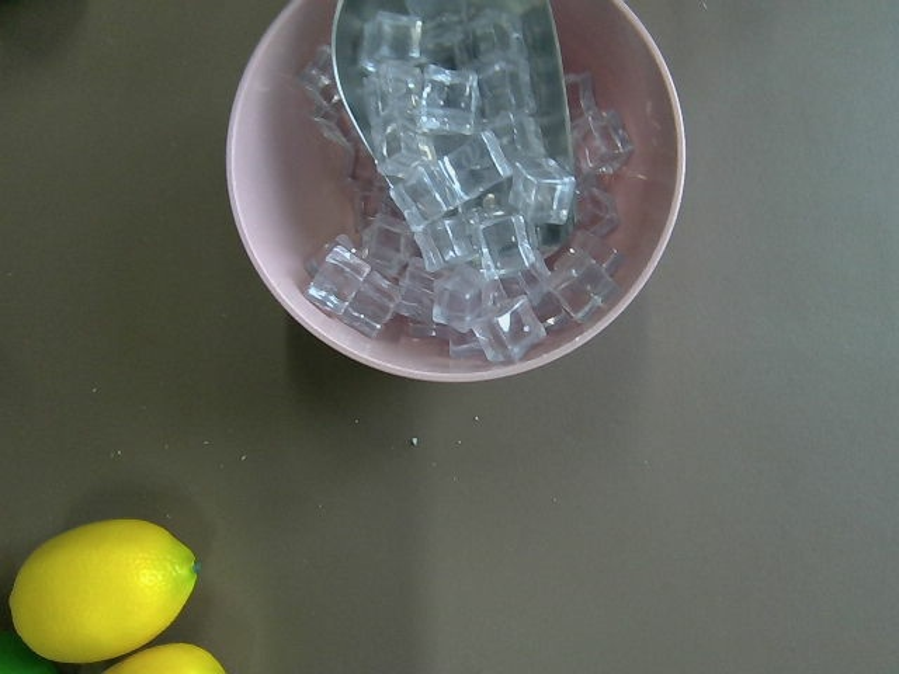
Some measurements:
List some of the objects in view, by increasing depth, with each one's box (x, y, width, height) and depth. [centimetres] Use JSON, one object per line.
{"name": "metal ice scoop", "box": [332, 0, 240, 167], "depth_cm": 28.0}
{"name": "clear ice cube", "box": [510, 157, 66, 68], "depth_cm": 28.5}
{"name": "clear ice cube", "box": [440, 131, 73, 75], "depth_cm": 28.6}
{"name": "clear ice cube", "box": [419, 65, 60, 70], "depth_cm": 28.9}
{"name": "clear ice cube", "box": [489, 111, 57, 48], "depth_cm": 29.0}
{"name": "clear ice cube", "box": [475, 213, 63, 65], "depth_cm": 29.0}
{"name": "clear ice cube", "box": [478, 59, 59, 60], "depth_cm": 29.0}
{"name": "clear ice cube", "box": [472, 296, 74, 66], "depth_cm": 29.2}
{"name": "clear ice cube", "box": [360, 11, 61, 61], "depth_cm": 29.2}
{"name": "clear ice cube", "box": [414, 215, 64, 56], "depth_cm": 29.3}
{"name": "clear ice cube", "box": [433, 265, 53, 66], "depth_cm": 29.6}
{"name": "clear ice cube", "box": [305, 244, 66, 71], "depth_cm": 30.6}
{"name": "yellow lemon", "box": [10, 520, 188, 143], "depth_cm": 31.2}
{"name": "clear ice cube", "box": [396, 257, 39, 67], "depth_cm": 31.5}
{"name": "clear ice cube", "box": [340, 270, 59, 68], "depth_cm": 31.6}
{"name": "clear ice cube", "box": [362, 213, 51, 64], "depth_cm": 31.8}
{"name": "clear ice cube", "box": [572, 111, 62, 63], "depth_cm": 32.1}
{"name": "pink bowl", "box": [226, 0, 459, 382], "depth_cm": 32.8}

